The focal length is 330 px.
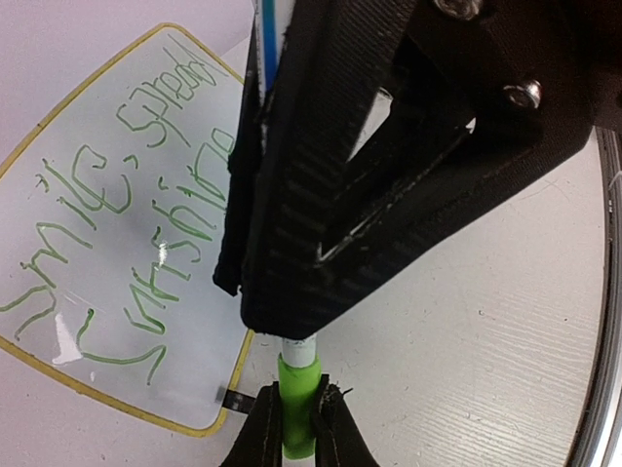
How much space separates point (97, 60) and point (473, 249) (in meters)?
0.627

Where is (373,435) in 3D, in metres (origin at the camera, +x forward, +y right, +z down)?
(0.203, 0.045, 0.142)

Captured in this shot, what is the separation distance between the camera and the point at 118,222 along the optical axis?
7.46 inches

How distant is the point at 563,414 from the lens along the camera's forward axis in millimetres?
173

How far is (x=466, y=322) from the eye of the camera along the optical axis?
0.238m

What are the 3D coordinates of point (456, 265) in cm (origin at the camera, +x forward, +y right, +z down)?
(26.9, 12.7, 2.8)

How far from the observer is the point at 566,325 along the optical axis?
0.699ft

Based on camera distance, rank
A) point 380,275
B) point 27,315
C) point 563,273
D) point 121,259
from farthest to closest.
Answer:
point 563,273 → point 121,259 → point 27,315 → point 380,275

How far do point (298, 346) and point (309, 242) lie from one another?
0.039 metres

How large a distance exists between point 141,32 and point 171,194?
19.28 inches

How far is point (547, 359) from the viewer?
7.98 inches

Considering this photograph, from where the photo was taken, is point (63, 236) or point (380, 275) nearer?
point (380, 275)

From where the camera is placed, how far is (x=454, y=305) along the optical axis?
24.8 centimetres

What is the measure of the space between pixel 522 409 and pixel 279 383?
212 millimetres

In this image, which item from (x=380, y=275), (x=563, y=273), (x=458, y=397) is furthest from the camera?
(x=563, y=273)

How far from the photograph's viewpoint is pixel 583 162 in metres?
0.304

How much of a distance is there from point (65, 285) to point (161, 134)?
13.1 cm

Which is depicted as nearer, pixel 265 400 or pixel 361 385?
pixel 265 400

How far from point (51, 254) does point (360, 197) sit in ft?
0.601

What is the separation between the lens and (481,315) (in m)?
0.238

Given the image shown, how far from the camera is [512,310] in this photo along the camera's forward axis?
0.234m

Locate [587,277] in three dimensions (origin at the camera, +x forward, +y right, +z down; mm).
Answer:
(230, 253, 41)
